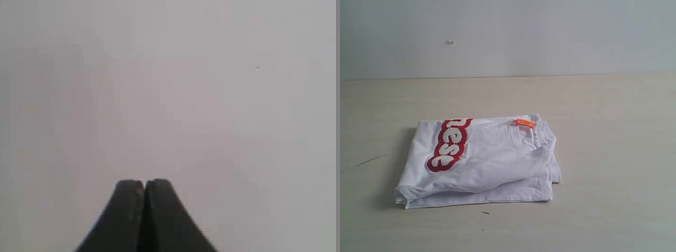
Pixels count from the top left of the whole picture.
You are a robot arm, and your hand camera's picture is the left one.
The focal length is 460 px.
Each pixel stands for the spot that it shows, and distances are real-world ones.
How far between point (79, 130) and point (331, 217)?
23.4 cm

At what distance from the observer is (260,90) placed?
0.410m

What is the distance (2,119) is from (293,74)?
26.5cm

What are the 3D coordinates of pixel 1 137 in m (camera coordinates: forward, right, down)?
(0.419, -0.153, 0.011)

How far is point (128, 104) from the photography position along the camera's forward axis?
0.414 metres

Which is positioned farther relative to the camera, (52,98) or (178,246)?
(52,98)

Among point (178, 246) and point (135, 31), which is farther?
point (135, 31)

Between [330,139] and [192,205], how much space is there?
0.133 metres

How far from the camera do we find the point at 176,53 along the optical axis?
40.9 centimetres

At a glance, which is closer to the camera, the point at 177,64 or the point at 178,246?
the point at 178,246

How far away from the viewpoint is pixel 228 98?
16.19 inches

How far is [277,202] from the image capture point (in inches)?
16.57

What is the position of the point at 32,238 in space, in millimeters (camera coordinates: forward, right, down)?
(425, -124, 102)

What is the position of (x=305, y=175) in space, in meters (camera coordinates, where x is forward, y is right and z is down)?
(0.416, 0.120, 0.042)

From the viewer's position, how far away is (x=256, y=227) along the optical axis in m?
0.423

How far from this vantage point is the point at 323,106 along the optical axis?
40.9cm

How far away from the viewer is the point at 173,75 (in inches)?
16.17

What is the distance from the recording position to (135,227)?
93 mm

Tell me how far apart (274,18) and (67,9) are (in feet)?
0.608

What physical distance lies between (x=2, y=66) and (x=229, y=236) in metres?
0.256

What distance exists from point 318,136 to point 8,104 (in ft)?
0.912
